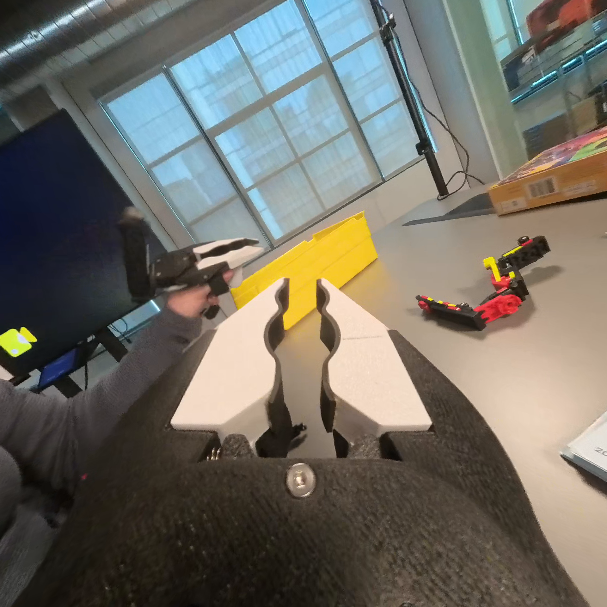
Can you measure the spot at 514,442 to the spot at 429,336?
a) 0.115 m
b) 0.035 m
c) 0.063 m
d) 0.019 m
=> a
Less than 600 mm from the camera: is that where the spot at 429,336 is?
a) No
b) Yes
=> b
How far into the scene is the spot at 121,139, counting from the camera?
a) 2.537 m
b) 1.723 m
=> a
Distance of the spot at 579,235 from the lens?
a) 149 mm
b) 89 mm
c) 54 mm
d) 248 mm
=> d
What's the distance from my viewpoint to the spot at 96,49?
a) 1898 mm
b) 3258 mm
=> a
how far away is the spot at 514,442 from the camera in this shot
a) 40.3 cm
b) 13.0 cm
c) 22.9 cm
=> b
